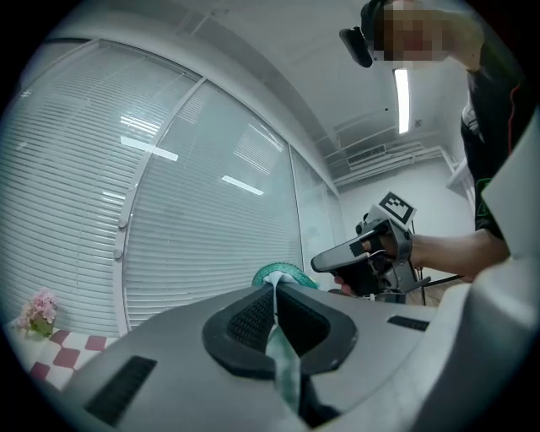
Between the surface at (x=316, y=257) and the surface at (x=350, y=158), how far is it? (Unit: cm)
305.1 centimetres
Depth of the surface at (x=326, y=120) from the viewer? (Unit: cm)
191.1 centimetres
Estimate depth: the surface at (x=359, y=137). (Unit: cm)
215.9 centimetres
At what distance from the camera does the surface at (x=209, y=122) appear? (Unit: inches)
24.7 inches
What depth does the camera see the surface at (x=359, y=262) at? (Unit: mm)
175 millimetres
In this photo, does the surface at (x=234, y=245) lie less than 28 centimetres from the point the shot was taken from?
no
